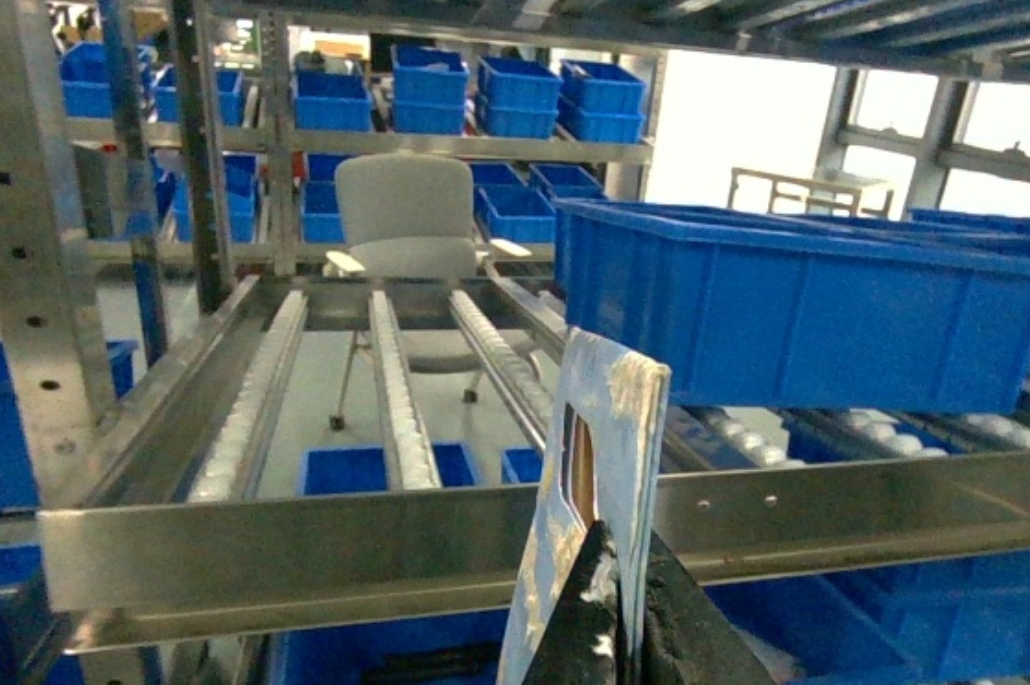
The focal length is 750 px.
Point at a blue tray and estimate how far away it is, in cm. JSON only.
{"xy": [817, 291], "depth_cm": 73.0}
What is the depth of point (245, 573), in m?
0.513
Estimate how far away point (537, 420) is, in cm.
77.0
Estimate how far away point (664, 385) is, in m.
0.087
